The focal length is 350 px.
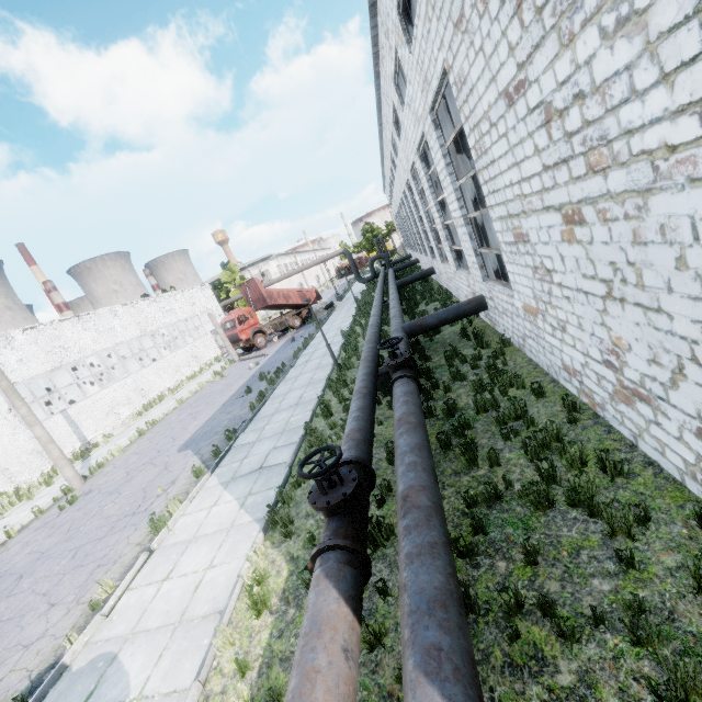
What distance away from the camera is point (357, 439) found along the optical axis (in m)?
6.21

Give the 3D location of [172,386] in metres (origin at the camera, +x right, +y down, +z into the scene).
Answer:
(-15.20, 3.04, 29.94)

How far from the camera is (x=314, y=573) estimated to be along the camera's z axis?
389 cm

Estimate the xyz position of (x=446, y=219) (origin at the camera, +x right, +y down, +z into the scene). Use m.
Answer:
(4.05, -5.54, 14.83)

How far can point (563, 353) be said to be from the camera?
676 cm

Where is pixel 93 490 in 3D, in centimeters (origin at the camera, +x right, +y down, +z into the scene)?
(-1002, 545, 1368)

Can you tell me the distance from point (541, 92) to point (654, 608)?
5733 millimetres

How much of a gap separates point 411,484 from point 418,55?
33.3ft

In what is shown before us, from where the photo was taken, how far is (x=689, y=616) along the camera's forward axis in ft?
10.6

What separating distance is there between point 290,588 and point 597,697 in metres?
3.95

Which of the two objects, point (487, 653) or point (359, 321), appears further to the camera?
point (359, 321)

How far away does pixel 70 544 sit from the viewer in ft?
33.0

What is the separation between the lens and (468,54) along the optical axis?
5.88 m

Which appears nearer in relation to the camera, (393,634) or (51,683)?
(393,634)

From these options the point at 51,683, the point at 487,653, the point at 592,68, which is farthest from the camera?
the point at 51,683

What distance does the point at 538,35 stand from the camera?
3.92 metres

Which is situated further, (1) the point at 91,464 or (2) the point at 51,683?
(1) the point at 91,464

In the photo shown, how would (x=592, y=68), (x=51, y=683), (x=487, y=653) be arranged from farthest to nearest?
(x=51, y=683) > (x=487, y=653) > (x=592, y=68)

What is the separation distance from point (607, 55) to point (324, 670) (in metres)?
5.78

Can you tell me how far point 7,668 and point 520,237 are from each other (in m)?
12.3

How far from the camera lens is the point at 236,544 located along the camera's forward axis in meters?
6.96

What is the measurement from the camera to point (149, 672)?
16.6 feet

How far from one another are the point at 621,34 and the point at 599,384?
15.1ft
